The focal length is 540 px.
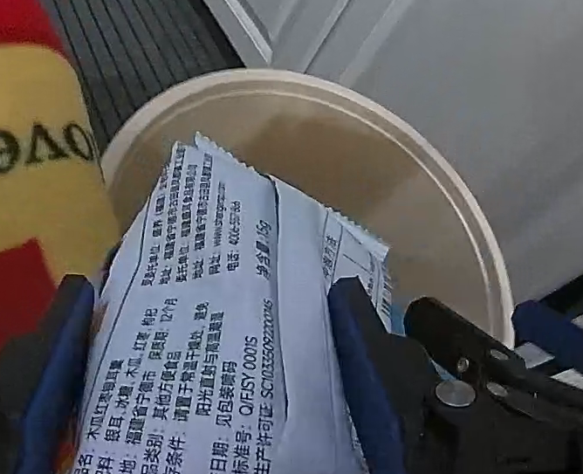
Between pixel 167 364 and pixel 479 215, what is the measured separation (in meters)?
0.303

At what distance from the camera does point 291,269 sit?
0.388ft

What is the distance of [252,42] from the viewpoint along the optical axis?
84.9cm

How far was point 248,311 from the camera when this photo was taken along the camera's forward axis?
0.337 feet

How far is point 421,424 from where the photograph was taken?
0.260 ft

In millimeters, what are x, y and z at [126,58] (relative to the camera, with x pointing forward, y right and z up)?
(859, -281, 307)

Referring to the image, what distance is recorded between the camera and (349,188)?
1.323ft

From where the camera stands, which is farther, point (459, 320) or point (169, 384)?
point (459, 320)

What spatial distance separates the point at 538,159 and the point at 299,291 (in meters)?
0.493

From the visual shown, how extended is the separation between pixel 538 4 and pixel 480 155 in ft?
0.606

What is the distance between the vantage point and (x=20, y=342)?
0.283 feet

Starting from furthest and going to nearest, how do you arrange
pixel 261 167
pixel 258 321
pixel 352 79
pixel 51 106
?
pixel 352 79, pixel 261 167, pixel 51 106, pixel 258 321

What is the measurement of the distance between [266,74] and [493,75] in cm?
32.2

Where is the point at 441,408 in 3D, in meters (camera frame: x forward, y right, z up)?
(0.079, 0.024, -0.027)

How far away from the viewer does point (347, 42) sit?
0.688 m

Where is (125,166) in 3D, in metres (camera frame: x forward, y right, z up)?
(0.265, -0.085, 0.036)

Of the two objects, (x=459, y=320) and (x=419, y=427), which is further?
(x=459, y=320)

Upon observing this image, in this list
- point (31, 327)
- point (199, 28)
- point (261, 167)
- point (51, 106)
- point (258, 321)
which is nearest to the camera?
point (258, 321)

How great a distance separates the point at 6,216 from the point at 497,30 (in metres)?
0.518

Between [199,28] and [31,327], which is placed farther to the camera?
[199,28]

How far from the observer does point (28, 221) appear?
156 millimetres

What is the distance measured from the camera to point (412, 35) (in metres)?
0.602

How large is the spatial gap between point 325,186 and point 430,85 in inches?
11.10
